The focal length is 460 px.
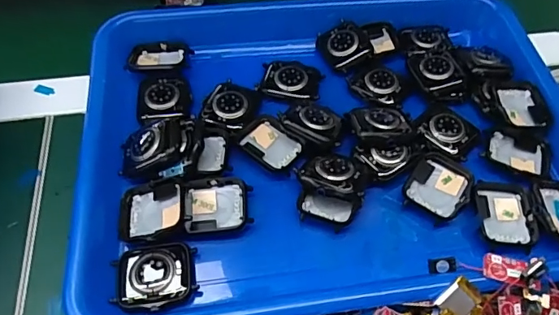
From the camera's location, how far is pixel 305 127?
311mm

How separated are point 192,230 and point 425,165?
0.516ft

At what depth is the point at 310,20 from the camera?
0.395m

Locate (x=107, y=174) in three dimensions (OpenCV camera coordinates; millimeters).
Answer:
(-107, 11, 293)

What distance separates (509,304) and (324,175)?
12.3cm

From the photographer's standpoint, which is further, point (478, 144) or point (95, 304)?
point (478, 144)

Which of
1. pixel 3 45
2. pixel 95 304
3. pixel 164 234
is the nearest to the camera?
pixel 95 304

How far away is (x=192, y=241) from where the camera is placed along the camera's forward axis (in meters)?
0.276

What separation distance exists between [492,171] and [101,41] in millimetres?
286

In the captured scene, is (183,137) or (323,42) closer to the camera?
(183,137)

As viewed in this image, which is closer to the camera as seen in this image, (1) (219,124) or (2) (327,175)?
(2) (327,175)

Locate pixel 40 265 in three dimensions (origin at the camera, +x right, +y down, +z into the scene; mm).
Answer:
(-149, 68, 294)

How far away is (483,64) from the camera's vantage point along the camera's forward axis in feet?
1.145

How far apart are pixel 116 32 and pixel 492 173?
28.3cm

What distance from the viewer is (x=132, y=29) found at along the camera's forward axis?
1.157 ft

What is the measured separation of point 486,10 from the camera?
14.86 inches

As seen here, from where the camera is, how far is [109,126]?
30.8 cm

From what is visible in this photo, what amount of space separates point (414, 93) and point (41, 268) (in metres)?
0.281

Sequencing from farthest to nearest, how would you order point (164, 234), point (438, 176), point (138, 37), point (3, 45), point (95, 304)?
point (3, 45) > point (138, 37) > point (438, 176) > point (164, 234) > point (95, 304)

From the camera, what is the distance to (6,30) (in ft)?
4.618

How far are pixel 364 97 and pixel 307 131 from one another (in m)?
0.059

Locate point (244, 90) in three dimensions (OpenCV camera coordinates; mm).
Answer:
(-25, -48, 336)

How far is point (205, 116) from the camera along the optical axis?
32.1 cm
